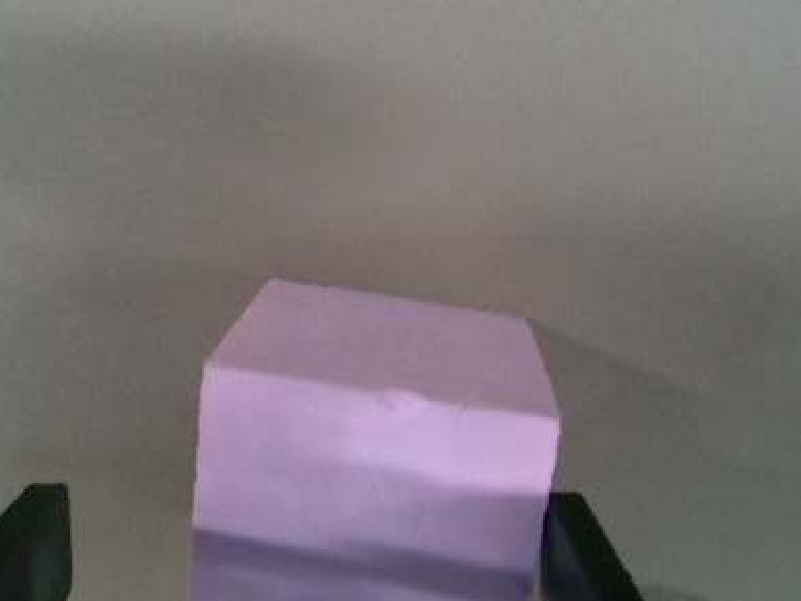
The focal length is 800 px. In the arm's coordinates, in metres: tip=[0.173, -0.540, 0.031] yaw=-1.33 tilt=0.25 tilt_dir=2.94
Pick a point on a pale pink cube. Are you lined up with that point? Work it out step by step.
Pale pink cube: pixel (372, 496)
Spot straight below the gripper: (307, 530)
Error right in the picture ≈ 0.015 m
Error up in the picture ≈ 0.025 m
Picture right, in the arm's axes = (cos(yaw), sin(yaw)) = (cos(-1.33), sin(-1.33)) = (0.238, -0.971)
Picture up, in the arm's axes = (-sin(yaw), cos(yaw)) = (0.971, 0.238)
Move = error right × picture right + error up × picture up = 0.015 × (0.238, -0.971) + 0.025 × (0.971, 0.238) = (0.028, -0.009) m
Target = tip + move = (0.173, -0.540) + (0.028, -0.009) = (0.201, -0.549) m
Distance to move = √(0.028² + (-0.009)²) = 0.029 m
Lined up (within 0.02 m)? 0.029 ≥ 0.02, so no
